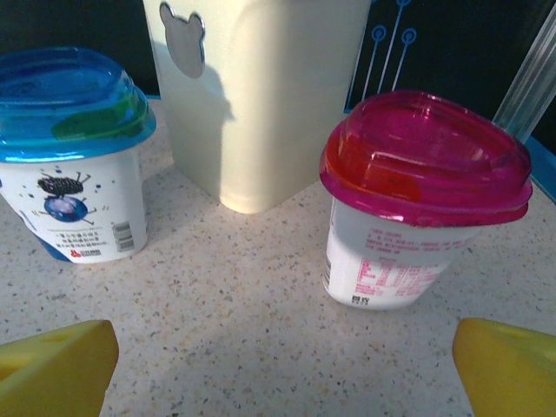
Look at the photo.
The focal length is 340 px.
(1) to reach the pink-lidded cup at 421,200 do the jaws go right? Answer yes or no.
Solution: yes
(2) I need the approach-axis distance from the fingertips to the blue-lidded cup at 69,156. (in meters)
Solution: 0.081m
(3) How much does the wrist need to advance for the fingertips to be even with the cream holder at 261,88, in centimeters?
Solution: 14.9cm
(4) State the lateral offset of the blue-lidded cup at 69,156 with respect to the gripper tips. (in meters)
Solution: 0.098m to the left
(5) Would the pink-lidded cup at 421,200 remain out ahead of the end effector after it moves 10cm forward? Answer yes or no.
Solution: no
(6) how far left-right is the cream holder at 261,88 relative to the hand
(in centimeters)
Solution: 1.3cm to the left
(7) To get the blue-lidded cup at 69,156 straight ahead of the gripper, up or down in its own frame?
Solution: up
